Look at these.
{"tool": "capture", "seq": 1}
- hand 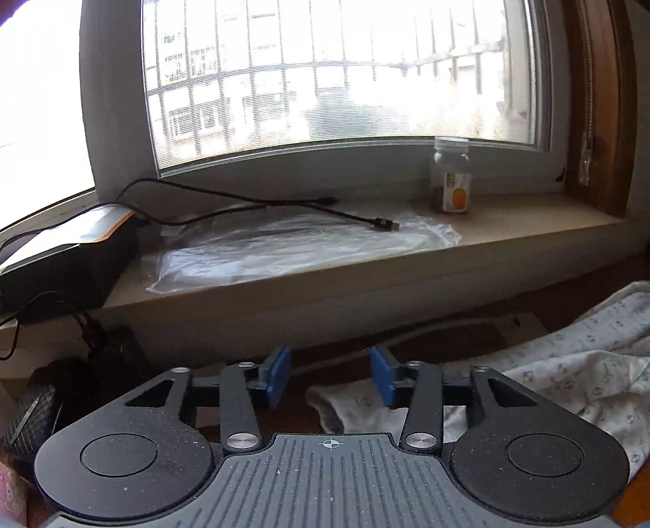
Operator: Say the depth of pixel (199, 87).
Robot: 0.268 m
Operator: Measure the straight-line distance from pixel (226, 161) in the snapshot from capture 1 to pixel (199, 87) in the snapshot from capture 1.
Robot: 0.100 m
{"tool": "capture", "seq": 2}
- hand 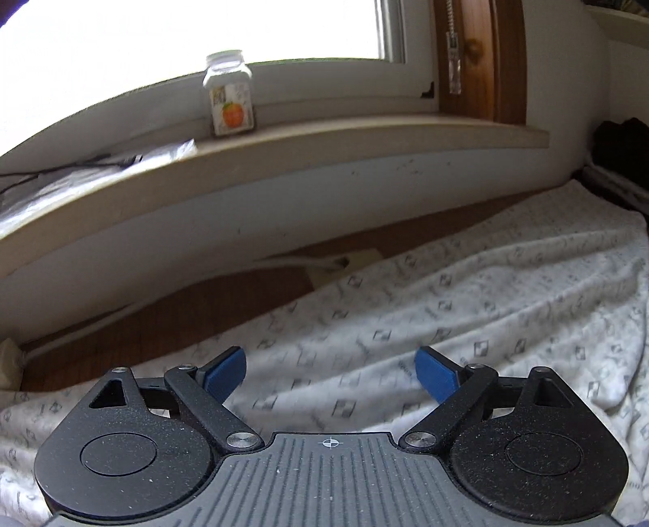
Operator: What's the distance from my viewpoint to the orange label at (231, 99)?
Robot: 0.223 m
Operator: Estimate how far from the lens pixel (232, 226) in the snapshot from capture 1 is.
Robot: 0.282 m
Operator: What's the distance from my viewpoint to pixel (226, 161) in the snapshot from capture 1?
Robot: 0.296 m
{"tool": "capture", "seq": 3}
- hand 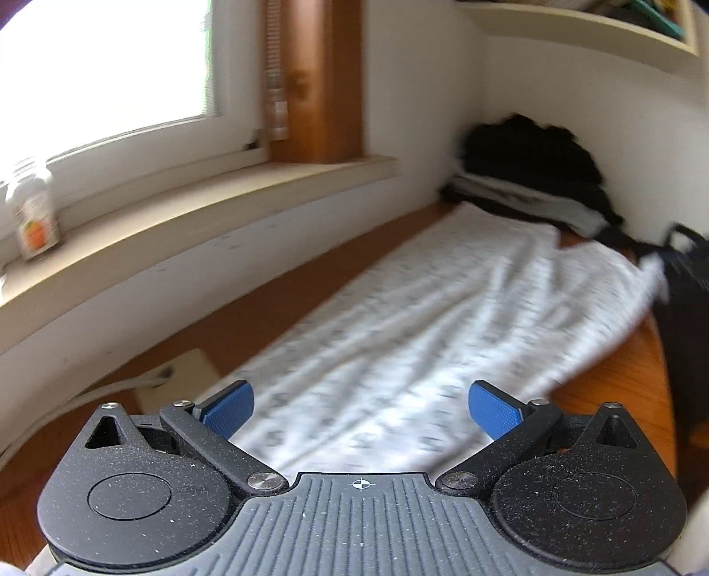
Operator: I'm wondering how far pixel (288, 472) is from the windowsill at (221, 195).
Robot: 0.224 m
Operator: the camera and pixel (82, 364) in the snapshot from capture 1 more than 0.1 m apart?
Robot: yes
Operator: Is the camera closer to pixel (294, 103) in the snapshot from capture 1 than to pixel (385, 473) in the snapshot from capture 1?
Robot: no
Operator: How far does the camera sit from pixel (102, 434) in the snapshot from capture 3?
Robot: 0.070 m
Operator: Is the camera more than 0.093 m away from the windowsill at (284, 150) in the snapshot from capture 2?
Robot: yes
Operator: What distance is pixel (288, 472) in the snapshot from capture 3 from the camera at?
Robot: 0.154 m
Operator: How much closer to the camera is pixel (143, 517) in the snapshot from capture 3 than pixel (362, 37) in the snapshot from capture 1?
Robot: 0.238 m
